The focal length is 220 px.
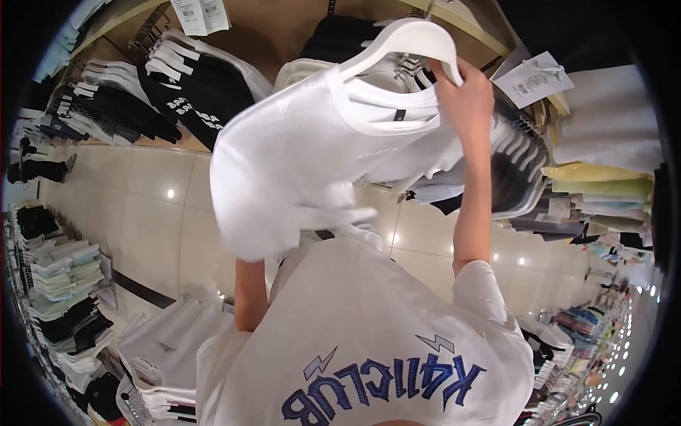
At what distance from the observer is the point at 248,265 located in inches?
13.95

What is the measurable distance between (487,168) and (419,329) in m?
0.231

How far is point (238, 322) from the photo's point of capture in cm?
36.3

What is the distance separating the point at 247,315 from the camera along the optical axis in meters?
0.357

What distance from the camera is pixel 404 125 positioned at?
0.251m

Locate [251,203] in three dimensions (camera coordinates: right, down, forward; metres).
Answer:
(-0.115, -0.021, 0.278)

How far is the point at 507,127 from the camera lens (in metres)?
0.491

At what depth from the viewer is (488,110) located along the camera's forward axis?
0.204 m

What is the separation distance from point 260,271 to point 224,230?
0.437ft

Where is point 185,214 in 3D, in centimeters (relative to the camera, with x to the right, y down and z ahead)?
(-116.3, -3.2, 137.0)

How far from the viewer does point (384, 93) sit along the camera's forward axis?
0.217 meters

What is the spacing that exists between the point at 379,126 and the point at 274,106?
12.7 centimetres

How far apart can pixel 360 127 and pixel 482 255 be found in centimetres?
29.4

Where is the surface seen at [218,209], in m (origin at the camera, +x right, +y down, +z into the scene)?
(-0.154, -0.013, 0.252)

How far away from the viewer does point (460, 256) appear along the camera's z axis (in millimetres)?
355

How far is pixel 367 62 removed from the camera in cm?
16.1

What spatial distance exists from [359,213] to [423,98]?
1.445ft
